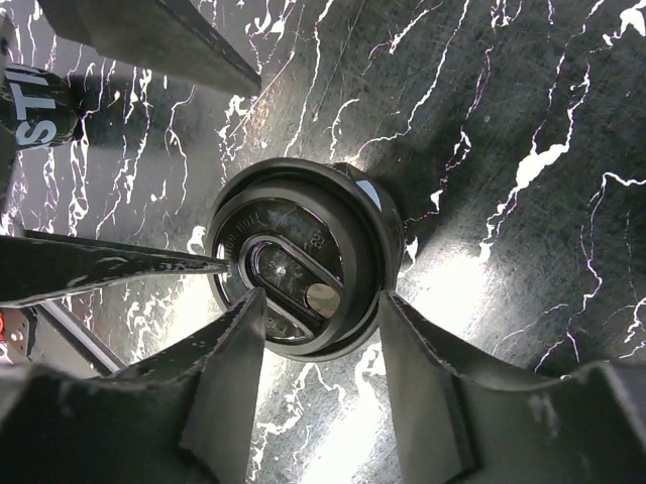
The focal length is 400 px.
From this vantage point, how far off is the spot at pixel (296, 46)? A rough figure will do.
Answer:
Roughly 10 in from the viewpoint.
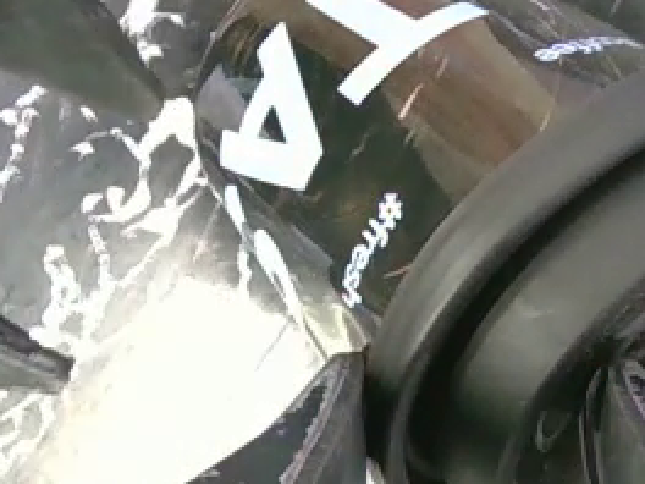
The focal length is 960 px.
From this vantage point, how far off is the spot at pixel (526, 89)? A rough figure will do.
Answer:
Roughly 5 in from the viewpoint.
